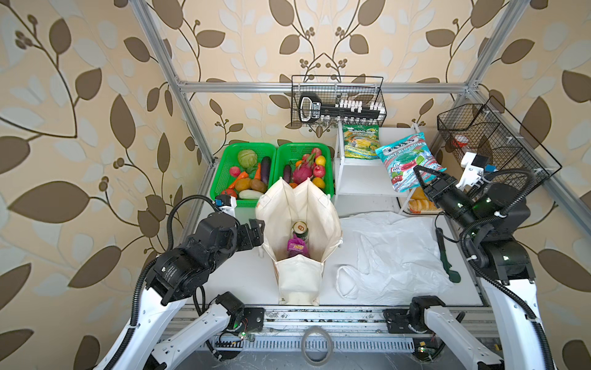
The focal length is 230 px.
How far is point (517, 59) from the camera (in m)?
0.735
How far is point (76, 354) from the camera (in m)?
0.551
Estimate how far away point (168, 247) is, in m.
0.468
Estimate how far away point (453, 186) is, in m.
0.504
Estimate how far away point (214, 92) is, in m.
0.970
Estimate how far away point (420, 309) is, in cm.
65.2
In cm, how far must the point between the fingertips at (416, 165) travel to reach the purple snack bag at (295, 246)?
45.9
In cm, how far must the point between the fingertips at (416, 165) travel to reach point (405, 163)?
2.7
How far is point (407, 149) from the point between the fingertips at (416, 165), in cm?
5.8
